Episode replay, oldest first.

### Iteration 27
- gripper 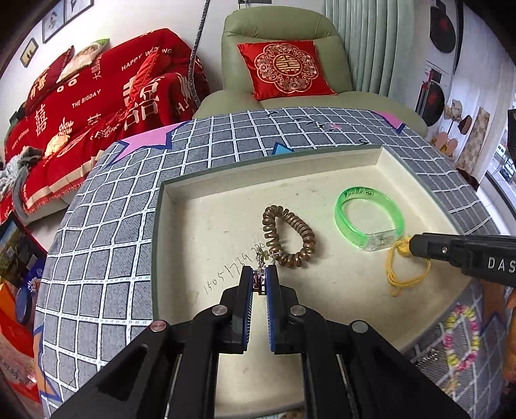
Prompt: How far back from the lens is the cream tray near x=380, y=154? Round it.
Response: 23 centimetres.

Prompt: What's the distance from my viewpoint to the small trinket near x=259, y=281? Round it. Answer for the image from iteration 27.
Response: 12 centimetres.

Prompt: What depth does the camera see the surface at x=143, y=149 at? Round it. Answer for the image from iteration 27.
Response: 32 centimetres.


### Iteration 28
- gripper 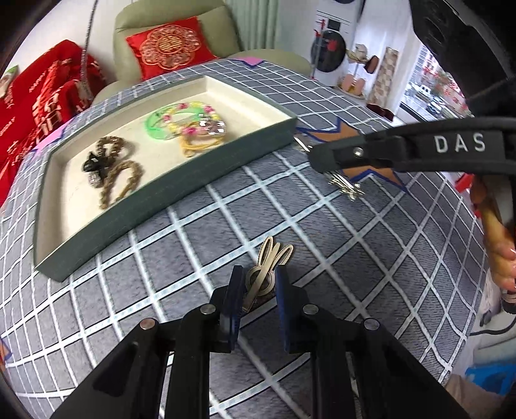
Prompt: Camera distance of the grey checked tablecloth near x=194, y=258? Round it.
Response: 13 centimetres.

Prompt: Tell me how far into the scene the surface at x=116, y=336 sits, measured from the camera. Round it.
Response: 10 centimetres.

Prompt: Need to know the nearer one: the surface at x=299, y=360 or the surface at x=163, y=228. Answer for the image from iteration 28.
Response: The surface at x=299, y=360.

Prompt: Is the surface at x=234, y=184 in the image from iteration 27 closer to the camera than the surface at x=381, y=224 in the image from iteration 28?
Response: No.

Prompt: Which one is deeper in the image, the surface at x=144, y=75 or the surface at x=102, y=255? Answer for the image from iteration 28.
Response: The surface at x=144, y=75.

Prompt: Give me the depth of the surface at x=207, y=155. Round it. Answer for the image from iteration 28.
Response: 14 centimetres.

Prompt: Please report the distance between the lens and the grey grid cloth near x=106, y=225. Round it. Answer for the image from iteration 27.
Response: 20 centimetres.

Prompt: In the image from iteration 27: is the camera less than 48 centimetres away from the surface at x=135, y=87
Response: No.

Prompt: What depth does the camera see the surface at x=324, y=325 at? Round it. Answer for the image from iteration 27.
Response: 7 centimetres.

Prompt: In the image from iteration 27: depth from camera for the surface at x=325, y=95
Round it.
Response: 79 centimetres.

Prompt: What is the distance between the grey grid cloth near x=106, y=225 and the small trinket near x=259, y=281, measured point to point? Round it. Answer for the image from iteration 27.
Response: 21 centimetres.

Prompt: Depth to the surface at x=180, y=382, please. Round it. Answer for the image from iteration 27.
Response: 4 centimetres.

